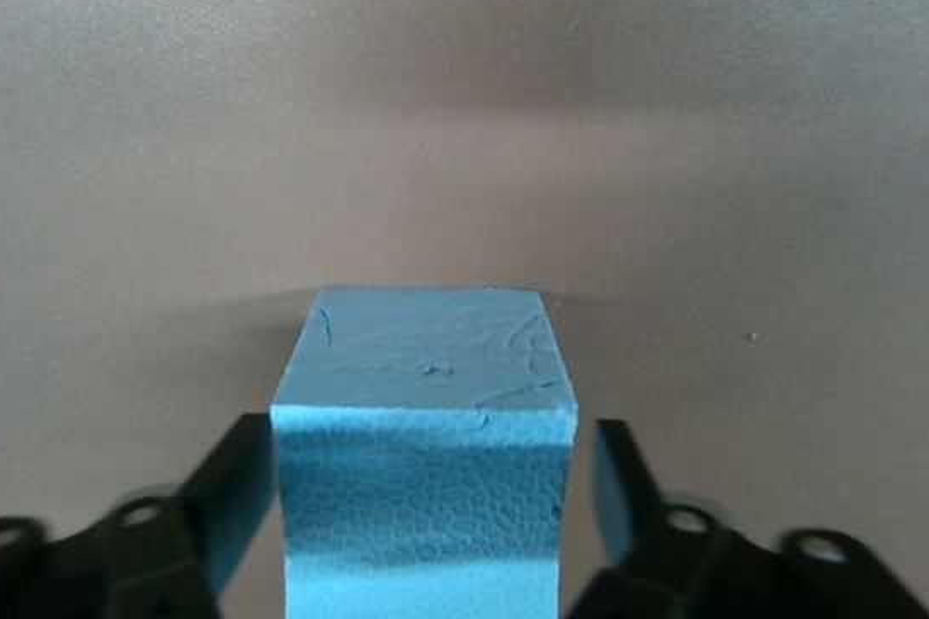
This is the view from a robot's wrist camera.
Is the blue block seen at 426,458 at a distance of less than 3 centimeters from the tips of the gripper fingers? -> nope
